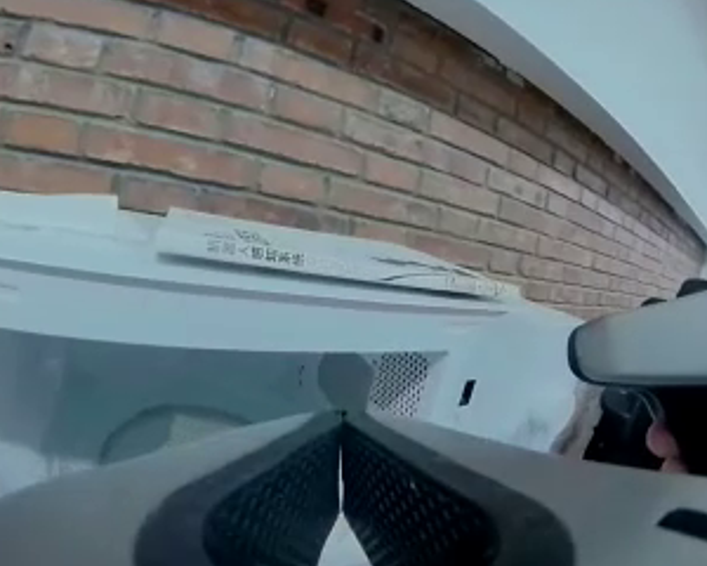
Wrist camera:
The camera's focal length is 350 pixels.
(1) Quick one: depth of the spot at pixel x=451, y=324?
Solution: About 227 millimetres
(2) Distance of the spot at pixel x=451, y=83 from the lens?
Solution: About 612 millimetres
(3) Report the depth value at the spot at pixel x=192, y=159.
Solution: About 445 millimetres
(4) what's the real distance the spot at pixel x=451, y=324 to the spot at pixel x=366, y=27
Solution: About 531 millimetres
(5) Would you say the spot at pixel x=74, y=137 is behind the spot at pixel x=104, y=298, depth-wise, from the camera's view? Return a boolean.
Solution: True
